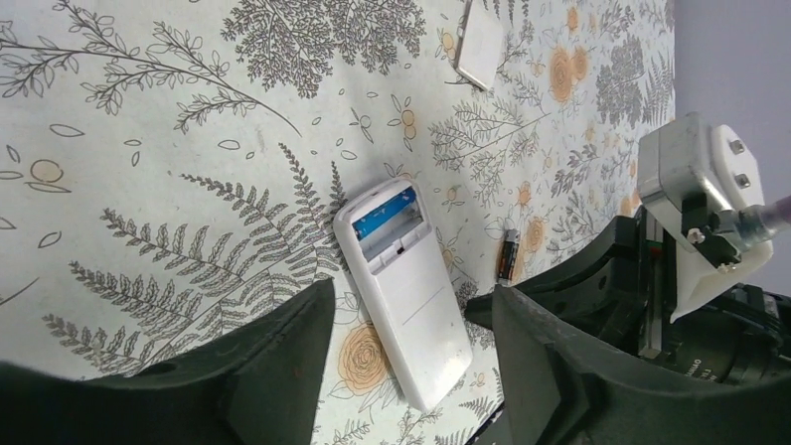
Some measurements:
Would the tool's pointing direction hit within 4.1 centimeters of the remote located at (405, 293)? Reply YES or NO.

NO

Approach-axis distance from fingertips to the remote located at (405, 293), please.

4.4 centimeters

